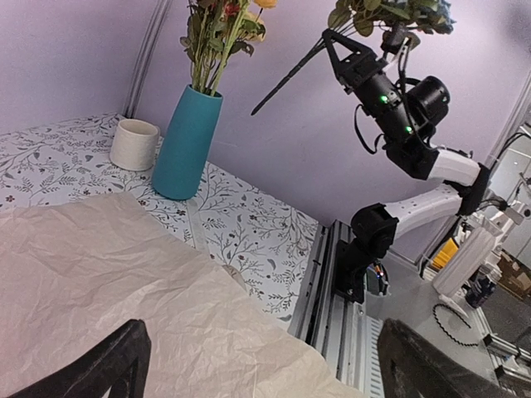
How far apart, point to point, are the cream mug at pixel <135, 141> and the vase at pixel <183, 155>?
127 millimeters.
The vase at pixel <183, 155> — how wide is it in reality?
83 millimeters.
